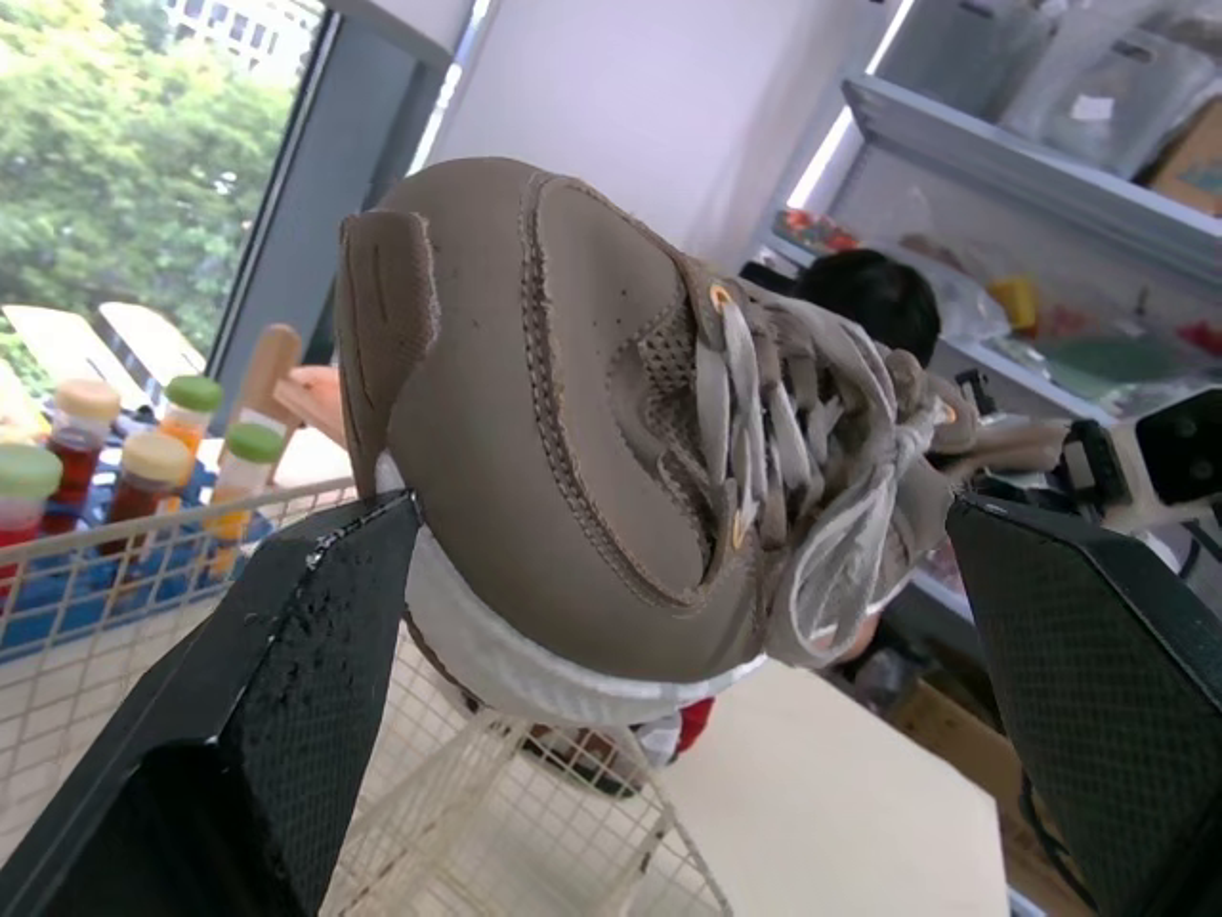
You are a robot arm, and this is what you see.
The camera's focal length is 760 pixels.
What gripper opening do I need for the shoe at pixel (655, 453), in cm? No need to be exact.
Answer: approximately 9 cm
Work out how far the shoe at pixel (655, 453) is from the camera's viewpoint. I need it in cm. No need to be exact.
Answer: approximately 13 cm
